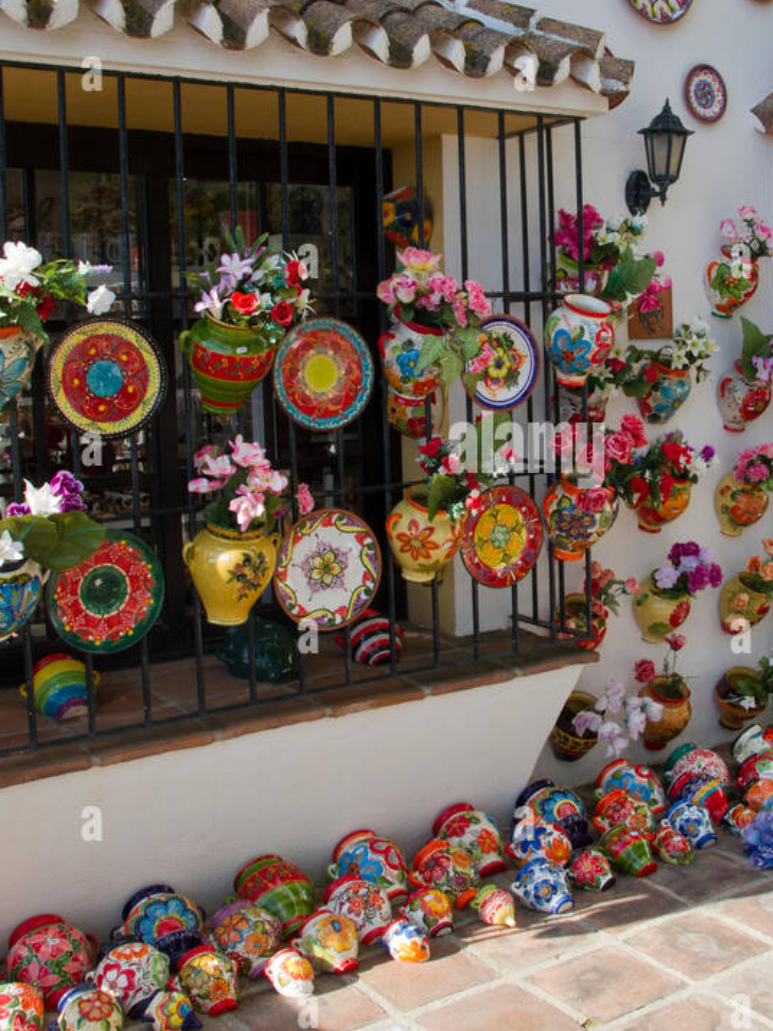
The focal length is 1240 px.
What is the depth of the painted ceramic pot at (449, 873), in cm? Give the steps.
Endpoints: (415, 854), (479, 887)
Real size ≈ 24.8 cm
Size in the image = √((479 − 415)² + (887 − 854)²) = 72 px
Distance from the camera = focal length × real size ÷ size in the image = 1240 × 24.8 ÷ 72 = 427.1 cm
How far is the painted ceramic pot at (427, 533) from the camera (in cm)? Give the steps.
Endpoints: (422, 483), (422, 583)
Real size ≈ 35.5 cm
Size in the image = 583 − 483 = 100 px
Distance from the camera = focal length × real size ÷ size in the image = 1240 × 35.5 ÷ 100 = 440.2 cm
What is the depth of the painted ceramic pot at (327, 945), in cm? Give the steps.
Endpoints: (325, 908), (325, 973)
Real size ≈ 19.8 cm
Size in the image = 973 − 908 = 65 px
Distance from the camera = focal length × real size ÷ size in the image = 1240 × 19.8 ÷ 65 = 377.7 cm
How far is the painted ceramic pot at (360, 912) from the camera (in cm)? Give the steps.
Endpoints: (330, 884), (384, 936)
Real size ≈ 23.9 cm
Size in the image = √((384 − 330)² + (936 − 884)²) = 75 px
Distance from the camera = focal length × real size ÷ size in the image = 1240 × 23.9 ÷ 75 = 395.1 cm
